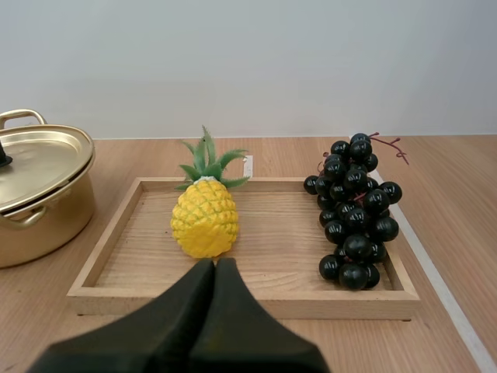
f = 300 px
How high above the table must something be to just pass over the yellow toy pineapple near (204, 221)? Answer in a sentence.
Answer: Measured up from the table, the highest point of the yellow toy pineapple near (204, 221) is at 7.0 centimeters.
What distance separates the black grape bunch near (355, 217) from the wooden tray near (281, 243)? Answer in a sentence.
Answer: distance from the black grape bunch near (355, 217) to the wooden tray near (281, 243) is roughly 7.4 centimeters
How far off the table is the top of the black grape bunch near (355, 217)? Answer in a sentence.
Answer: Measured up from the table, the highest point of the black grape bunch near (355, 217) is at 7.8 centimeters.
